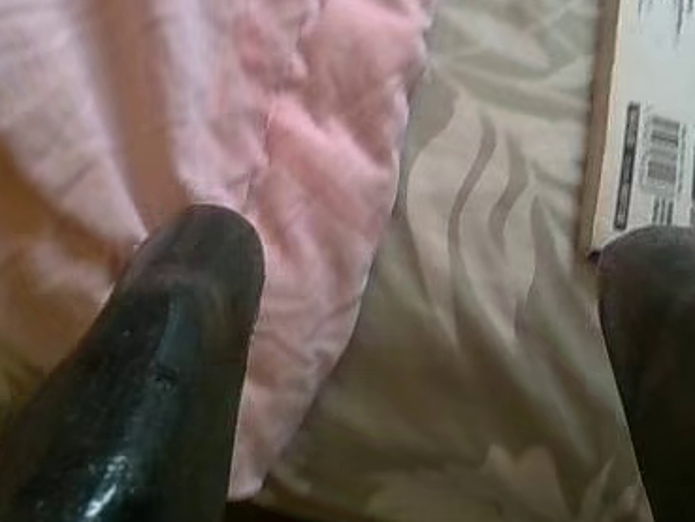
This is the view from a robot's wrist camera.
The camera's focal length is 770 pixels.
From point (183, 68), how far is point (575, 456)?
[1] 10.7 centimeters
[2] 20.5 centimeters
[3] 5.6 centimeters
2
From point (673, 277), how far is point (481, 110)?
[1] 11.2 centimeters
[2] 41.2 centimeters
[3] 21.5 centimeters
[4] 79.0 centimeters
3
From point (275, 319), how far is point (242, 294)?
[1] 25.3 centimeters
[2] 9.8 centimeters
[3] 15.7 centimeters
3
